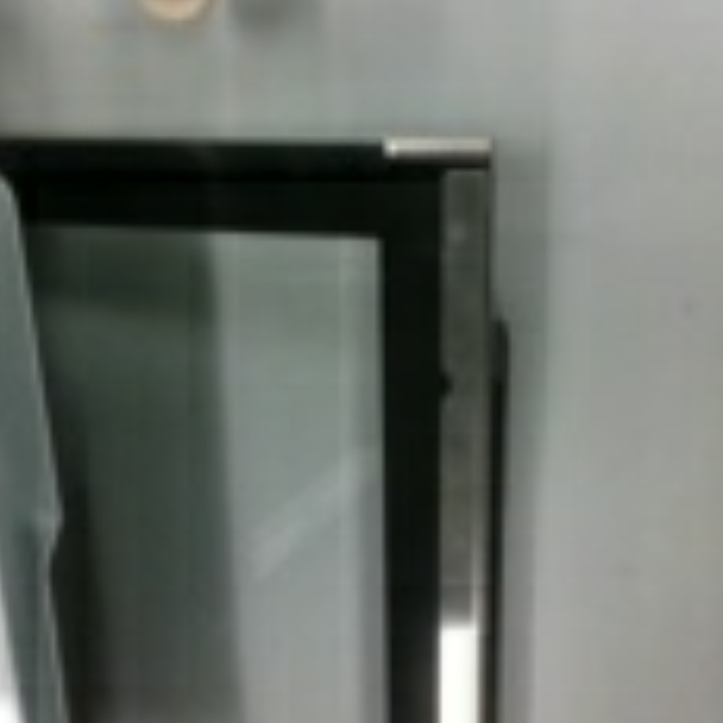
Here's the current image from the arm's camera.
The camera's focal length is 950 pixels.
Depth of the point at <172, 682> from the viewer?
358 millimeters
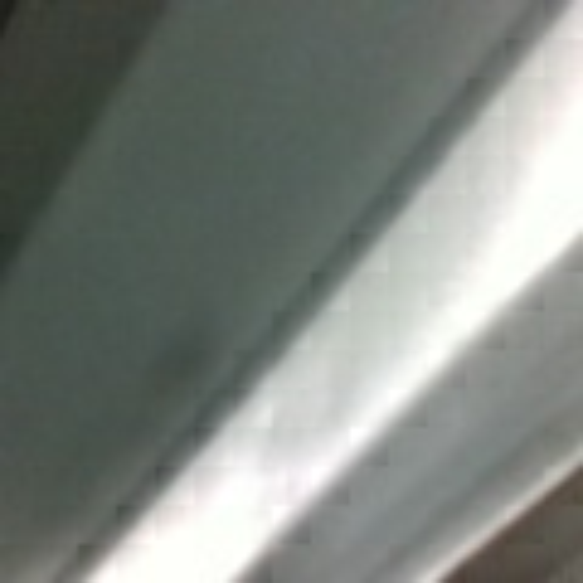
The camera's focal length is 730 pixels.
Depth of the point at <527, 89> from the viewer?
77 millimeters
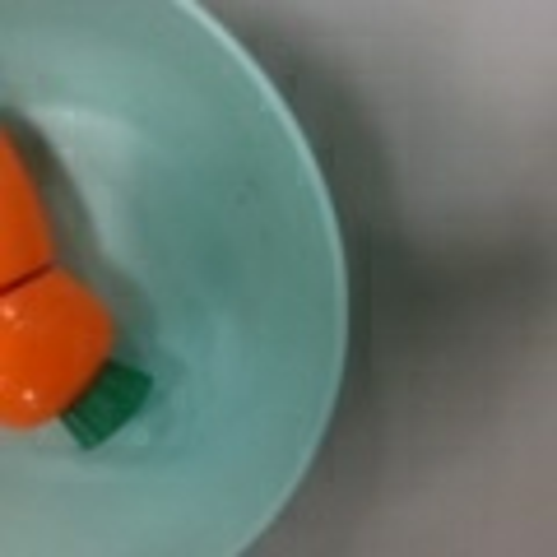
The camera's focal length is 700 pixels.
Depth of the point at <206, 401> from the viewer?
169 millimeters
